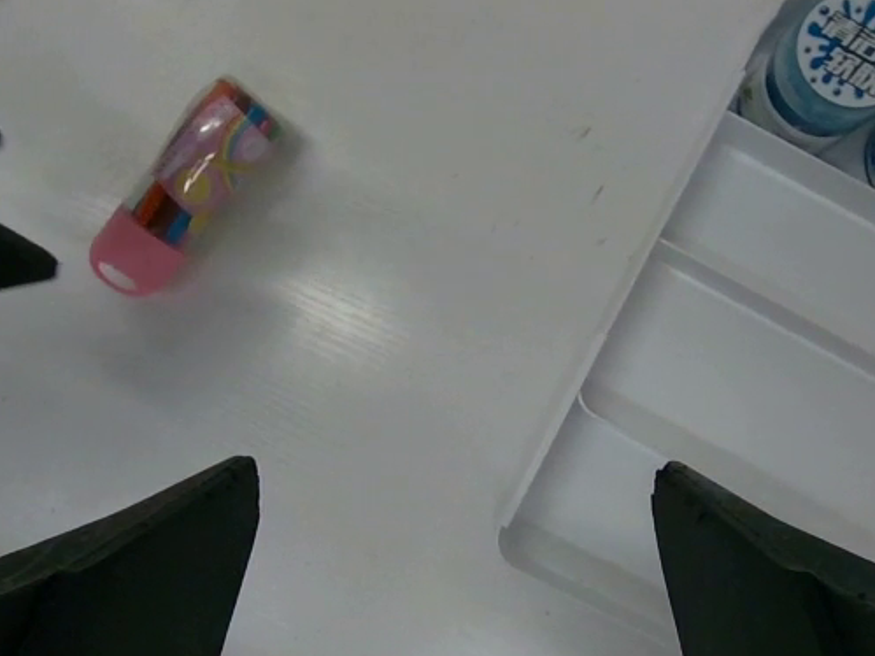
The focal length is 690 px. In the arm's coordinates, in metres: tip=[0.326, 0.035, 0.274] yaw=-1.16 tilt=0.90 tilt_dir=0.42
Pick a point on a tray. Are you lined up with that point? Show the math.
Tray: pixel (816, 374)
Spot straight below the gripper: (476, 433)
Error right in the image ≈ 0.200 m
Error up in the image ≈ 0.035 m
Image right, in the arm's axes = (cos(yaw), sin(yaw)) = (cos(-1.16), sin(-1.16)) = (0.399, -0.917)
Image up, in the arm's axes = (-sin(yaw), cos(yaw)) = (0.917, 0.399)
Move = error right × image right + error up × image up = 0.200 × (0.399, -0.917) + 0.035 × (0.917, 0.399) = (0.112, -0.169) m
New position = tip + move = (0.326, 0.035) + (0.112, -0.169) = (0.438, -0.134) m
Distance to move = √(0.112² + (-0.169)²) = 0.203 m
Lined up (within 0.02 m)? 0.203 ≥ 0.02, so no
